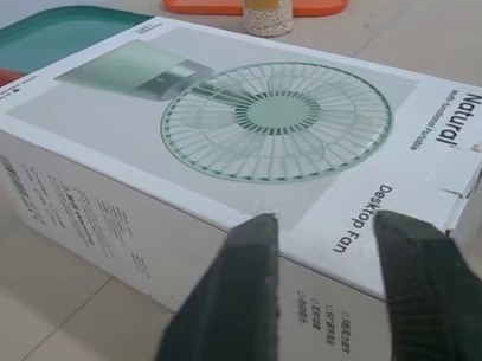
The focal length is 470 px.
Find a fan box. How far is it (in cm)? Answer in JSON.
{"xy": [175, 129], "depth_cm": 21.7}
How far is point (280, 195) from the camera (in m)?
0.178
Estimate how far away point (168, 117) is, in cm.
22.6
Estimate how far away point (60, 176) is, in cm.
22.0
